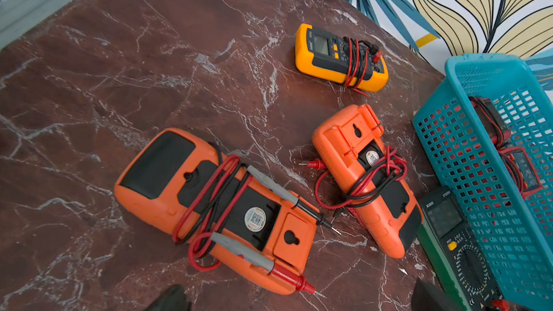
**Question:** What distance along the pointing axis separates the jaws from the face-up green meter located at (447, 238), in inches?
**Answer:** 6.8 inches

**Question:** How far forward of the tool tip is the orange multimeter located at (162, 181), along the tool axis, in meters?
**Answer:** 0.096 meters

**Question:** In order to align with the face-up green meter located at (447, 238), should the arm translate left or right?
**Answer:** right

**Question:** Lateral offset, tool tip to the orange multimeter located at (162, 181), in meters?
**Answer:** left 0.109 meters

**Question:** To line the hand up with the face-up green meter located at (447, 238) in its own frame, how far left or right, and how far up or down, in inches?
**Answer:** right 7.7 inches and down 5.6 inches

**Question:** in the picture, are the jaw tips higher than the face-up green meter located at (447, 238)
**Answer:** no

